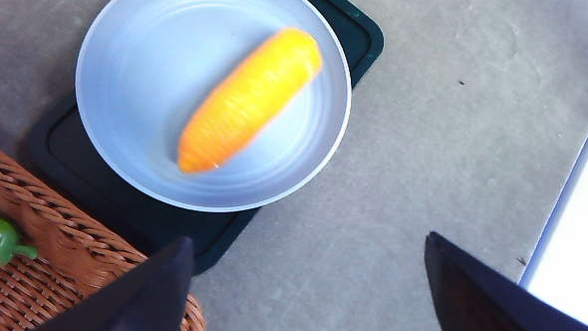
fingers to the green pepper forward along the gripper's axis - 13.1 cm
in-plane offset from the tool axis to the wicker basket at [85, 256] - left 13.9 cm / down 9.4 cm
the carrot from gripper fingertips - 22.9 cm
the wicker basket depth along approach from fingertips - 13.0 cm
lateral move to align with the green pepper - left 18.8 cm
